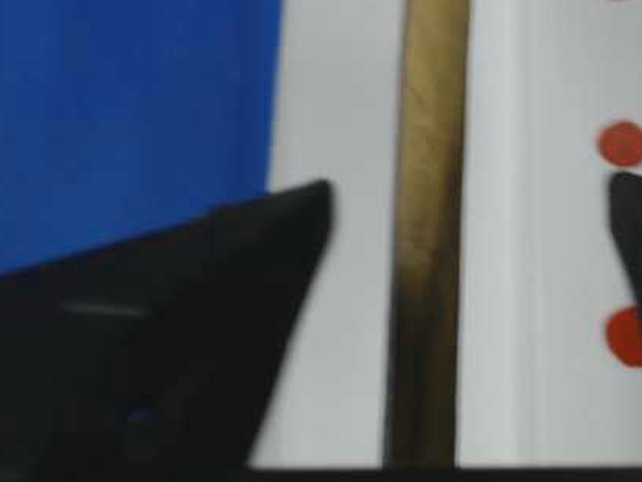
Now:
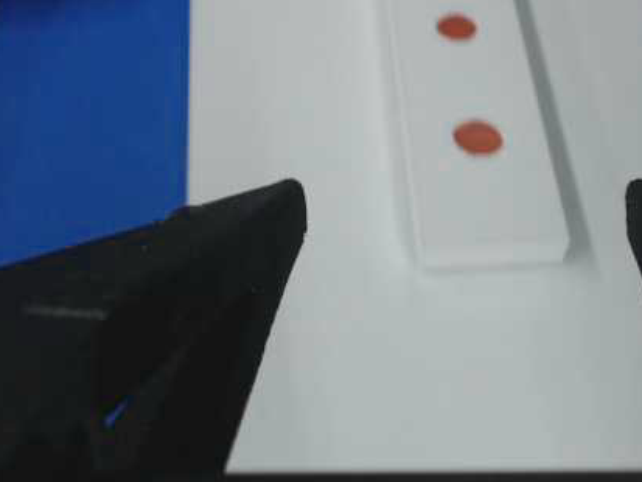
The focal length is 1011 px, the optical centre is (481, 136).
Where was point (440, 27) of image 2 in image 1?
[602, 143]
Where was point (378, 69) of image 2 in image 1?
[515, 183]
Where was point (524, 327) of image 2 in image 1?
out of view
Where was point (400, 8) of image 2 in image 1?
[551, 101]
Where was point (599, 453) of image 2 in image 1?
out of view
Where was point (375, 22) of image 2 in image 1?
[518, 108]
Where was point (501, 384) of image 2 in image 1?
out of view
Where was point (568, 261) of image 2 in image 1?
out of view
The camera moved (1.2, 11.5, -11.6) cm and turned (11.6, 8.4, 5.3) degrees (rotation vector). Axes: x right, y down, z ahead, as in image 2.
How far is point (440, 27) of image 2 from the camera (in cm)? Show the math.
Same point in image 1: (602, 143)
Lens distortion: small
Corrected for the turn = (602, 143) rotated by (-11.6, -8.4, -5.3) degrees = (464, 346)
Disparity in y = 346 - 27 = 319 px
Pixels from centre = 346 - 136 = 210 px
Depth = (focal length * move down - pixels from centre * move ahead) / disparity = (1011 * 11.5 - 210 * (-11.6)) / 319 = (11626.5 - (-2436)) / 319 = 14062.5 / 319 = 44.1 cm
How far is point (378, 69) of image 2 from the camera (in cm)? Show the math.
Same point in image 1: (515, 183)
Lens distortion: small
Corrected for the turn = (515, 183) rotated by (-11.6, -8.4, -5.3) degrees = (379, 397)
Disparity in y = 397 - 69 = 328 px
Pixels from centre = 397 - 136 = 261 px
Depth = (focal length * move down - pixels from centre * move ahead) / disparity = (1011 * 11.5 - 261 * (-11.6)) / 328 = (11626.5 - (-3027.6)) / 328 = 14654.1 / 328 = 44.7 cm
